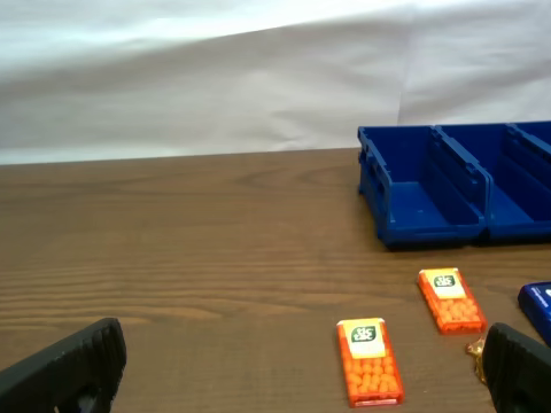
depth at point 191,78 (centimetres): 56.1
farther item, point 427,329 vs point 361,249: point 361,249
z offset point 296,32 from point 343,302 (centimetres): 19.6
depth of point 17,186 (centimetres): 55.8
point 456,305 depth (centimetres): 30.2
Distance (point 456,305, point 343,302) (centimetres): 9.4
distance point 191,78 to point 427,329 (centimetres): 46.6
